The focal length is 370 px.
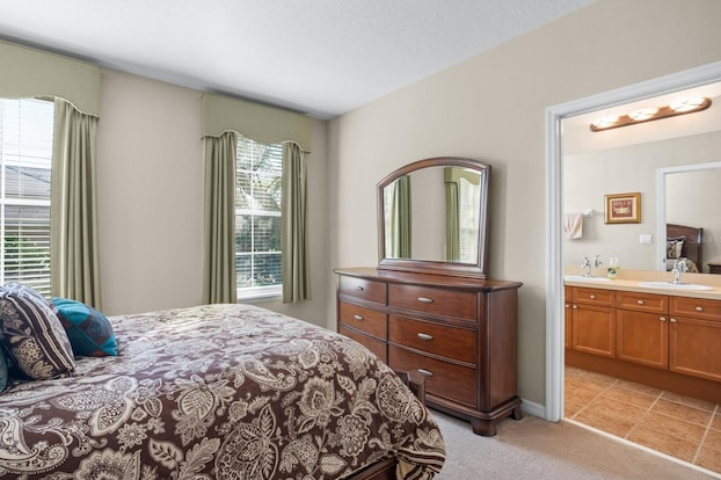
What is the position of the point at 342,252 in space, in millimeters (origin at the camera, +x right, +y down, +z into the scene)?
(-208, 141, 4360)

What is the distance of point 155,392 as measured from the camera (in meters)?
1.16

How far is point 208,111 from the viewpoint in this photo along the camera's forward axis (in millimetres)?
3534

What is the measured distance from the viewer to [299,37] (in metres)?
2.66

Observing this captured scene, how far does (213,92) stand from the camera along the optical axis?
3638mm

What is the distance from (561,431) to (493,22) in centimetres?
270

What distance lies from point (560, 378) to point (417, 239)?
4.92 feet

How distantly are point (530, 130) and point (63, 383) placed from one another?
2870 millimetres

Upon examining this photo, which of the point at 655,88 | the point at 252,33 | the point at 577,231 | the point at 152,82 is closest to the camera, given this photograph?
the point at 655,88

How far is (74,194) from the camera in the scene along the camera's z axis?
9.48ft

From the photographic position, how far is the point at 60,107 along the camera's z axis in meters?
2.84

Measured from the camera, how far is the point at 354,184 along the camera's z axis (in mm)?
4197

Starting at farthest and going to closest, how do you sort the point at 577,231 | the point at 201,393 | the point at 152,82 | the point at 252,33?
1. the point at 577,231
2. the point at 152,82
3. the point at 252,33
4. the point at 201,393

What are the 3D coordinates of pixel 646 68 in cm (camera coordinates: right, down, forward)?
(163, -98, 213)

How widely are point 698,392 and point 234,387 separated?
11.7 ft

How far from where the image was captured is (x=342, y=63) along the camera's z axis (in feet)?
10.1

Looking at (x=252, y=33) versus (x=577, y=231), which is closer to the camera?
(x=252, y=33)

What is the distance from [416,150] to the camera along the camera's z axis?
346cm

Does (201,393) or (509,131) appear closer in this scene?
(201,393)

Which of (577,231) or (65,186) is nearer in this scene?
(65,186)

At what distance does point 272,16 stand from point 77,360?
7.23 ft

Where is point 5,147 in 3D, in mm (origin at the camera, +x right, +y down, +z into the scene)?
(-2589, -672, 2725)

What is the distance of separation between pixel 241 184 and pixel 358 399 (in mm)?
2953
